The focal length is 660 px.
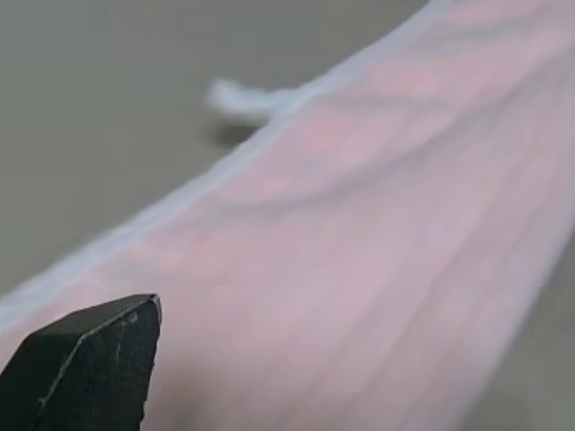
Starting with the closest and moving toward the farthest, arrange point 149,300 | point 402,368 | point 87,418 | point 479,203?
point 87,418, point 149,300, point 402,368, point 479,203

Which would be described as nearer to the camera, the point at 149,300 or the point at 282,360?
the point at 149,300

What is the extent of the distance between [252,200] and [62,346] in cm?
13.2

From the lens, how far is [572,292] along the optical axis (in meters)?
0.177

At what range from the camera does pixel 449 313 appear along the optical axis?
0.168m

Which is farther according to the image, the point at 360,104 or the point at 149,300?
the point at 360,104

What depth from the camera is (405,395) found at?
150 millimetres

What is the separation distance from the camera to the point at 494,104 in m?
0.239

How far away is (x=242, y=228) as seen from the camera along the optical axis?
0.636 ft

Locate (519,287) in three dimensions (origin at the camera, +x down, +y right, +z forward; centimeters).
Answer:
(2.0, 6.4, 17.6)

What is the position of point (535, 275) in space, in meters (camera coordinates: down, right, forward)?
(0.017, 0.070, 0.180)

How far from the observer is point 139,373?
9.4cm

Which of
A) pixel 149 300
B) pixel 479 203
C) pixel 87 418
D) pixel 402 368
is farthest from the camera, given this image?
pixel 479 203

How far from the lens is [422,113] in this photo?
0.775 feet

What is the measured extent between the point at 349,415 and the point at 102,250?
0.088 metres

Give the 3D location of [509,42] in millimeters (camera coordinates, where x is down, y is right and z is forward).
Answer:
(-71, 91, 267)

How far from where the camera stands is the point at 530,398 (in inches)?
5.90

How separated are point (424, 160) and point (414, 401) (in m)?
0.091

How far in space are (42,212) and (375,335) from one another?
0.379 ft

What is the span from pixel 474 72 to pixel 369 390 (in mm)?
151

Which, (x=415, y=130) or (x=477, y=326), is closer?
(x=477, y=326)

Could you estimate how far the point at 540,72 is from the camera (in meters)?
0.252

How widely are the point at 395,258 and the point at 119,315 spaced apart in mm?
106
